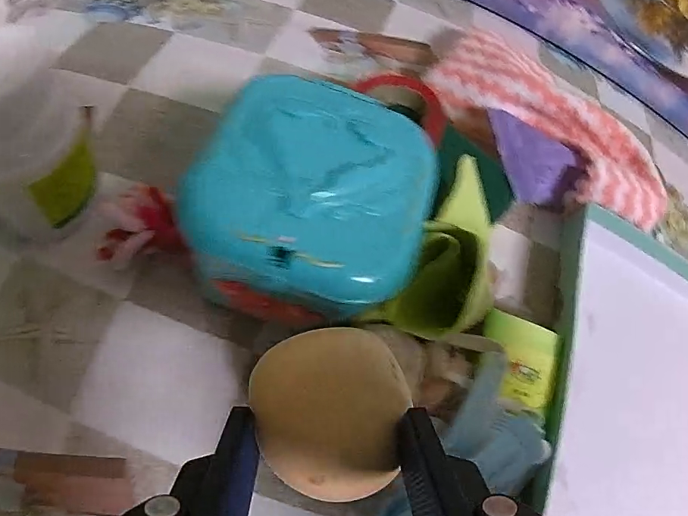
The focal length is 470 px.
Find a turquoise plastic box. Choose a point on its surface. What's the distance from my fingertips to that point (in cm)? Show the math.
Where the fingertips would meet: at (323, 422), depth ≈ 13.1 cm
Turquoise plastic box: at (308, 196), depth ≈ 14.5 cm
Forward = object depth − fingertip depth = 14.5 − 13.1 = 1.4 cm
Right of the fingertips ≈ -0.5 cm
Down from the fingertips ≈ -6.8 cm
Total distance = √(forward² + right² + down²) = √(1.4² + (-0.5)² + (-6.8)²) = 7.0 cm
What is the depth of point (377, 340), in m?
0.132
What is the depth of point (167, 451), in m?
0.190
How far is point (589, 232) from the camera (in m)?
0.265
